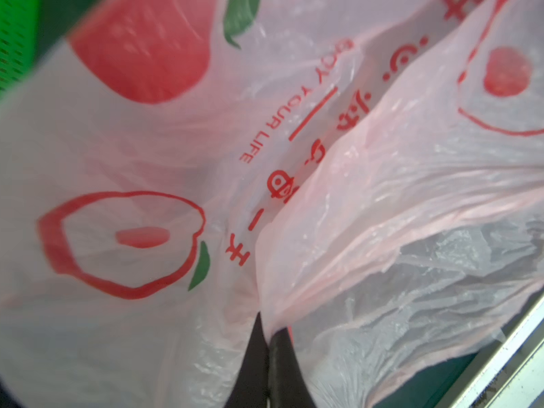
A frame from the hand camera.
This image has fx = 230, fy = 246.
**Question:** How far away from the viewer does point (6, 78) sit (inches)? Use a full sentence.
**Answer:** Point (6, 78) has a depth from the camera of 7.6 in.

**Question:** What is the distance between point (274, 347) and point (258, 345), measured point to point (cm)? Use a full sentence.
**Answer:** The 3D distance between point (274, 347) and point (258, 345) comes to 0.5 cm.

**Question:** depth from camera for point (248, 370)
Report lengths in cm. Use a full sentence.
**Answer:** The camera is separated from point (248, 370) by 6.6 cm.

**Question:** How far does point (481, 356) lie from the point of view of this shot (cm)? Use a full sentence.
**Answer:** Point (481, 356) lies at roughly 17.3 cm from the camera.

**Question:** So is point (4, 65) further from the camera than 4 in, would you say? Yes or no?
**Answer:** yes

